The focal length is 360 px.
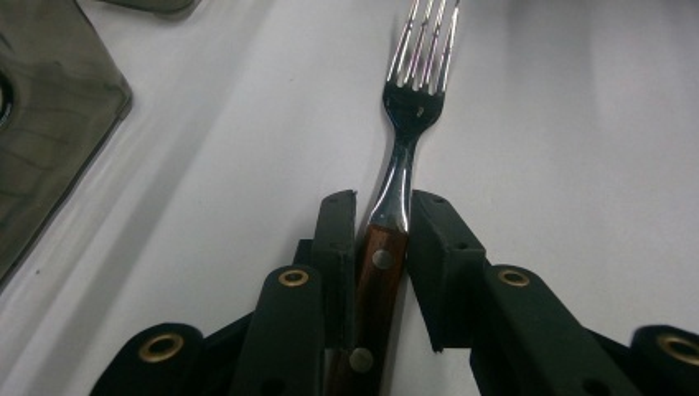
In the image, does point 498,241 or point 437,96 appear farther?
point 437,96

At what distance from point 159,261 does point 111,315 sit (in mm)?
18

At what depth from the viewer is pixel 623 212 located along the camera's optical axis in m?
0.121

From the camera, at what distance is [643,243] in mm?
116

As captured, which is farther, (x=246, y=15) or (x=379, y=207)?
(x=246, y=15)

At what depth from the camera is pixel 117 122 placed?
0.124m

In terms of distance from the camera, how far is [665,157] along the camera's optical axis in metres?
0.133

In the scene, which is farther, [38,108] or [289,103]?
[289,103]

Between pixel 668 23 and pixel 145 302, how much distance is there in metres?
0.247

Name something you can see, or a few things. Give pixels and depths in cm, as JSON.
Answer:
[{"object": "fork", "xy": [404, 157], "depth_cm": 11.9}]

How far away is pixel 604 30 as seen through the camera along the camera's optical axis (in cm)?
16.5

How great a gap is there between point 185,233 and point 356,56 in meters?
0.096

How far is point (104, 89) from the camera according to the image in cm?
11.5

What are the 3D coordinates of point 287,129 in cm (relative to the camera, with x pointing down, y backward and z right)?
(-2.4, -12.9, -2.2)

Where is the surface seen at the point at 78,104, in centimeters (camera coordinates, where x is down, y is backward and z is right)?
(-2.8, -10.6, -8.1)

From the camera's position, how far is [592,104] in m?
0.143

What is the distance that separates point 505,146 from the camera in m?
0.131

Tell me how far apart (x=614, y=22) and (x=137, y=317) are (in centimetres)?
22.9
